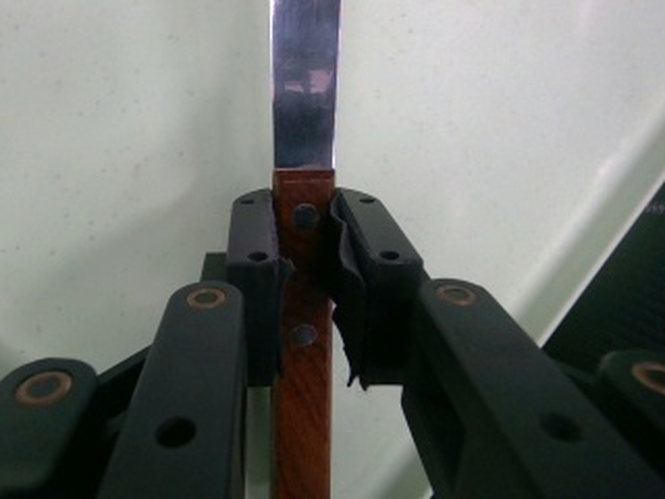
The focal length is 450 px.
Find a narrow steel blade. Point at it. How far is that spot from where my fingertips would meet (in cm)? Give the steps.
Where the fingertips would meet: pixel (312, 257), depth ≈ 11.2 cm
Narrow steel blade: pixel (298, 148), depth ≈ 9.4 cm
Ahead = object depth − fingertip depth = 9.4 − 11.2 = -1.8 cm
Right of the fingertips ≈ -0.5 cm
Down from the fingertips ≈ -2.3 cm
Total distance = √(ahead² + right² + down²) = √((-1.8)² + (-0.5)² + (-2.3)²) = 3.0 cm
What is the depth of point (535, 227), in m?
0.158
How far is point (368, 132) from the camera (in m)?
0.130
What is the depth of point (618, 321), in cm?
16.8
